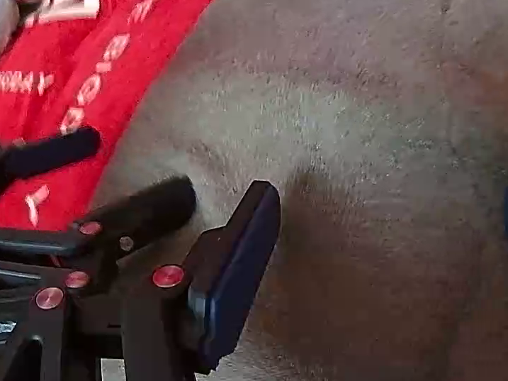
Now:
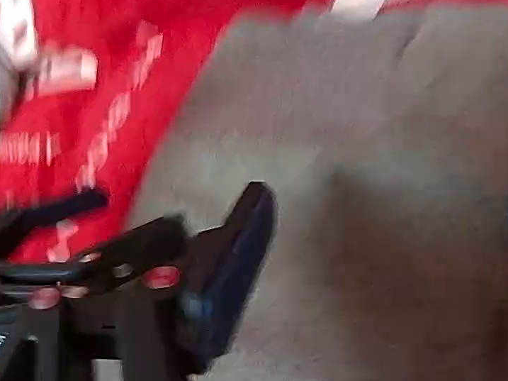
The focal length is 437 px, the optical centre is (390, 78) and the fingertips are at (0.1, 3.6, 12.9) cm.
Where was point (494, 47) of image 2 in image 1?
out of view
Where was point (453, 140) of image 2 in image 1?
[493, 106]
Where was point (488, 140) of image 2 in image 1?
out of view
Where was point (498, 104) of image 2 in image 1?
out of view
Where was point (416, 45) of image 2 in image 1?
out of view
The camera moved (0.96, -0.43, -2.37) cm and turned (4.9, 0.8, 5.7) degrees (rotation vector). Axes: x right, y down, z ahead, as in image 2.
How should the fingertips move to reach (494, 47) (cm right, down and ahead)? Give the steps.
Match in image 1: out of view, so can't triangulate
Depth by eye ≈ 19.7 cm
Right of the camera ≈ 4.8 cm
Down from the camera ≈ -1.5 cm
Offset = (right, down, depth) − fingertips = (4.8, -1.5, 19.7) − (0.1, 3.6, 12.9) = (4.7, -5.1, 6.8) cm
Between the fingers? no
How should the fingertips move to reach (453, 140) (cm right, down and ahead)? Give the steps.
Match in image 1: (493, 106)
Lens distortion: small
Without the rotation = (493, 106) rotated by (-4.9, -0.8, -5.7) degrees = (492, 133)
Shift in x = 492 − 453 = 39 px
Pixels from centre = 492 − 390 = 102 px
Depth = (focal length × move right − pixels from centre × move ahead) ÷ shift = (437 × 0.96 − 102 × (-2.37)) ÷ 39 = (419.52 − (-241.74)) ÷ 39 = 661.26 ÷ 39 = 17.0 cm
Right of the camera = (x − centre x) × depth ÷ focal length = (453 − 390) × 17.0 ÷ 437 = 2.5 cm
Down from the camera = (y − centre y) × depth ÷ focal length = (140 − 78) × 17.0 ÷ 437 = 2.4 cm
Offset = (right, down, depth) − fingertips = (2.5, 2.4, 17.0) − (0.1, 3.6, 12.9) = (2.4, -1.2, 4.1) cm
Between the fingers? no
